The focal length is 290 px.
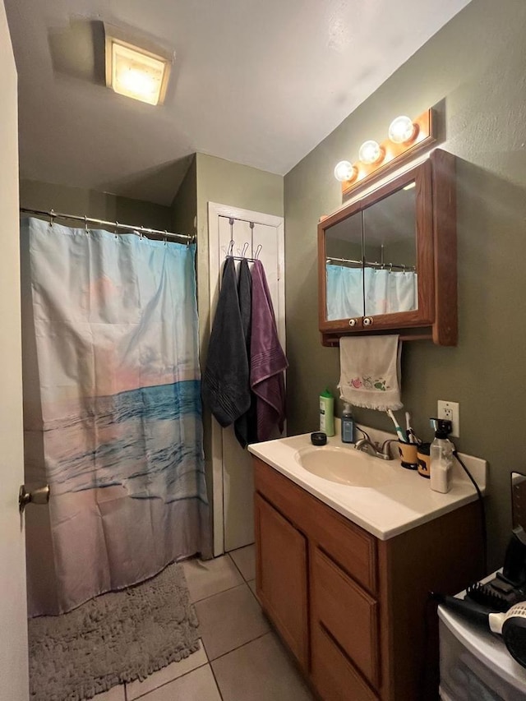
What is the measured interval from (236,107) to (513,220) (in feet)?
4.23

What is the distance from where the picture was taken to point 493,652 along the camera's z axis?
570 mm

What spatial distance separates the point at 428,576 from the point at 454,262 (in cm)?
99

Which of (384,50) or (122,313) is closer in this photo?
(384,50)

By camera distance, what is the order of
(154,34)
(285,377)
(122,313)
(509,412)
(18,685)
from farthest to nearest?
1. (285,377)
2. (122,313)
3. (154,34)
4. (509,412)
5. (18,685)

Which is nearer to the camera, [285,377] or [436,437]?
[436,437]

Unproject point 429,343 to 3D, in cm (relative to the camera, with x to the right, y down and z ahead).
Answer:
(64, -3, 111)

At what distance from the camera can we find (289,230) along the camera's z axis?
189 cm

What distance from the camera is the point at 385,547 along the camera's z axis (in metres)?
0.75

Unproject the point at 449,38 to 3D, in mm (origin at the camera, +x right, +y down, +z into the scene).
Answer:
(658, -1099, 1019)

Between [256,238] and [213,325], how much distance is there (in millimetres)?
636

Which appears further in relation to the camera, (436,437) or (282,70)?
(282,70)

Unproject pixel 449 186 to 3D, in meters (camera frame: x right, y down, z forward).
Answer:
(0.65, -0.57, 1.01)

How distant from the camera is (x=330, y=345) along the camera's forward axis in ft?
4.93

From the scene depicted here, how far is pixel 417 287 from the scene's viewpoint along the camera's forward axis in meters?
1.04

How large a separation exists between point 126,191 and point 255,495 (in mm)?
2233

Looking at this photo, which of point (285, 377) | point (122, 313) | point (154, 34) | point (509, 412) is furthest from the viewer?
point (285, 377)

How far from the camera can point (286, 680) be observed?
3.67ft

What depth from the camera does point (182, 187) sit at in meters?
2.03

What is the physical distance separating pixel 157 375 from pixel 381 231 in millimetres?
1355

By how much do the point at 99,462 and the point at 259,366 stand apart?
0.98m

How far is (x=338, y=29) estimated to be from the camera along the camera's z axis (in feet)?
3.45

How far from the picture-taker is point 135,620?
136 cm
